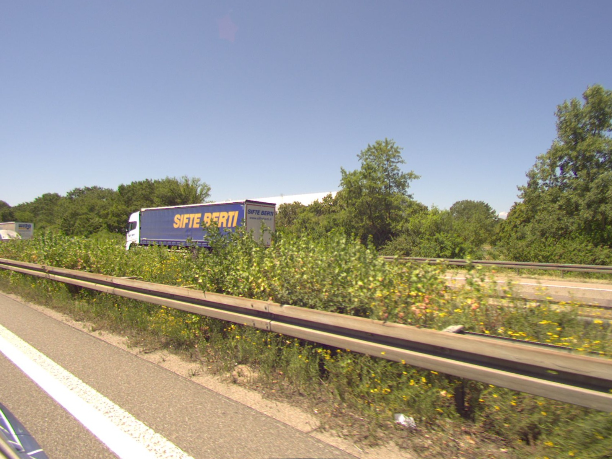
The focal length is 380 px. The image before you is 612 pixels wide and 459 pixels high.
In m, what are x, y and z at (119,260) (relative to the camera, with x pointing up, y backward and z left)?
(-0.65, -8.20, 4.00)

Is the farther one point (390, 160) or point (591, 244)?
point (390, 160)

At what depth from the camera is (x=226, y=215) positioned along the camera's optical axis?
24437mm

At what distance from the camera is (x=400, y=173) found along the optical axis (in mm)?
30583

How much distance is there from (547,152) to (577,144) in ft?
5.11

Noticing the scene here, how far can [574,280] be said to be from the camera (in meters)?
17.7

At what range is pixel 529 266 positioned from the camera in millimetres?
19314

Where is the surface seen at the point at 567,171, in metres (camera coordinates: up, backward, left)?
(3.24, -21.94, -15.05)

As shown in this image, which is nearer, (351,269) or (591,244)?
(351,269)

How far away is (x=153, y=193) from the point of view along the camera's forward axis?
257 ft

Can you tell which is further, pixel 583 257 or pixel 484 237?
pixel 484 237

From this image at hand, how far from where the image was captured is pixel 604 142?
2112 centimetres

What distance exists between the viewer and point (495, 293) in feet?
10.6

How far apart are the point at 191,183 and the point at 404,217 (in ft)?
179

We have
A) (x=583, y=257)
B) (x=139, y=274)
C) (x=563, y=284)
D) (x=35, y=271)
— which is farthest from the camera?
(x=583, y=257)

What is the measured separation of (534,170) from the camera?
23.3 m

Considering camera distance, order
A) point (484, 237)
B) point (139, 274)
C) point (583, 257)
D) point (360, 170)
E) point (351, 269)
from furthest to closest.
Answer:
point (360, 170) > point (484, 237) > point (583, 257) > point (139, 274) > point (351, 269)

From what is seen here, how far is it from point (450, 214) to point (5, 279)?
23.4 m

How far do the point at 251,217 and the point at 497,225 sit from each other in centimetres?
1645

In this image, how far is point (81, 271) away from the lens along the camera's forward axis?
8160 mm

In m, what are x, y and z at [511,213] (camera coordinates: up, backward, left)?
(2.28, -54.19, -29.31)

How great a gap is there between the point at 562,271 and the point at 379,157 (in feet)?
51.0

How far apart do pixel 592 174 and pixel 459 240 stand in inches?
307
